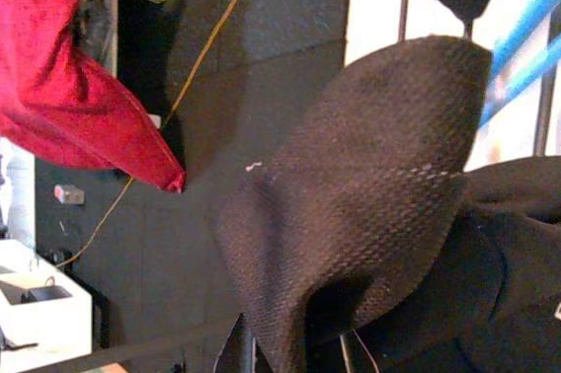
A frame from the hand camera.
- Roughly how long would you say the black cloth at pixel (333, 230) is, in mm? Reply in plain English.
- The object referred to as the black cloth at pixel (333, 230) is roughly 55 millimetres long.
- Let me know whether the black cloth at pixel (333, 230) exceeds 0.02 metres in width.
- Yep.
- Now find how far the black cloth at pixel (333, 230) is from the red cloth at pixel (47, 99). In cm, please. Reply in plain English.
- From the red cloth at pixel (47, 99) to the black cloth at pixel (333, 230) it is 126.8 centimetres.
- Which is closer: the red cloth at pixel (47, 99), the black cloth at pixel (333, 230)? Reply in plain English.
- Comparing the red cloth at pixel (47, 99) and the black cloth at pixel (333, 230), the smaller distance from the camera belongs to the black cloth.
